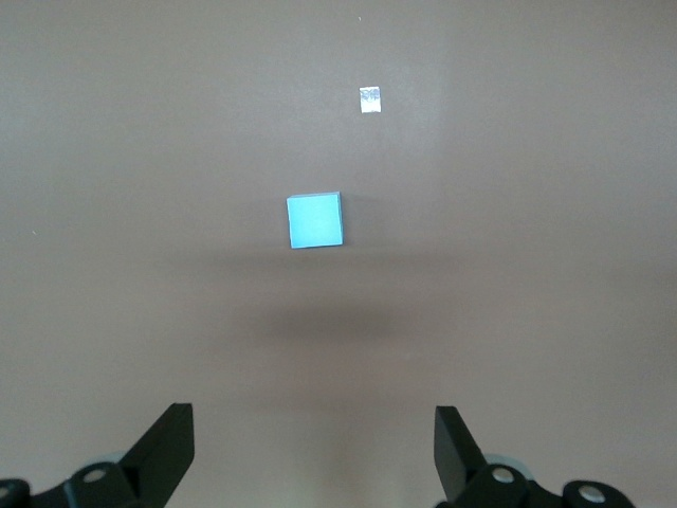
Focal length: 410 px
Teleop here, how wide is the blue block at pixel (315, 227) so I can set the jaws? I need it in cm. Number only.
Answer: 6.1
